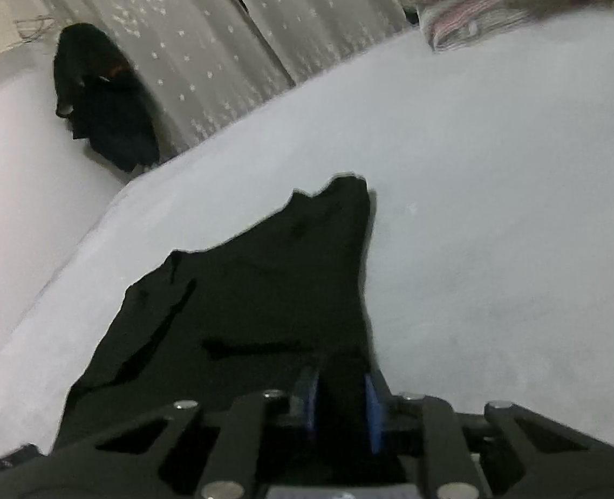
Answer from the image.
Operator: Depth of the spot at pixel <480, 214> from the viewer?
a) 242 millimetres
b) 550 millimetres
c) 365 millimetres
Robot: a
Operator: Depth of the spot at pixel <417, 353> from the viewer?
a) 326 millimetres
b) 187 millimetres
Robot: b
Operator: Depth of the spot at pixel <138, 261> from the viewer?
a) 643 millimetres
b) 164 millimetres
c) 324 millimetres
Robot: a
